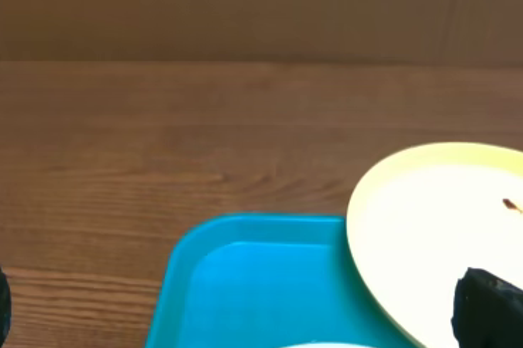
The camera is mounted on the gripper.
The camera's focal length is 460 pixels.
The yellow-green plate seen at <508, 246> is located 273 mm from the end effector's fingertips.
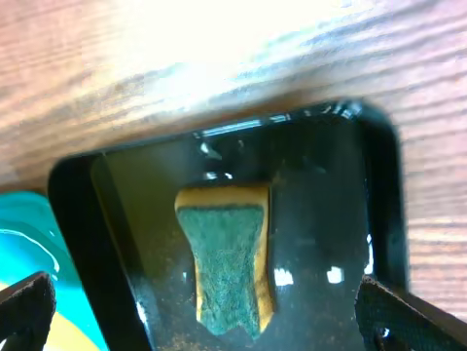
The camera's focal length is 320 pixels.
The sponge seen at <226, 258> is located 94 mm from the end effector's fingertips.
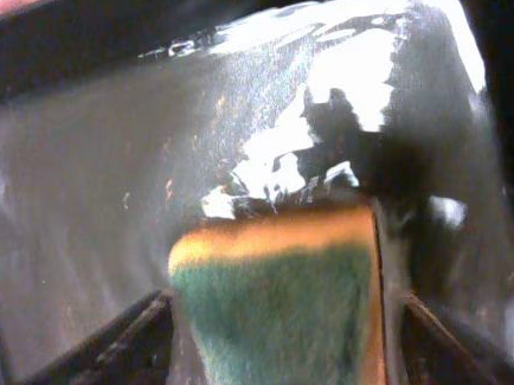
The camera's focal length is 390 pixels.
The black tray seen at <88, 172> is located 77 mm from the end effector's fingertips.
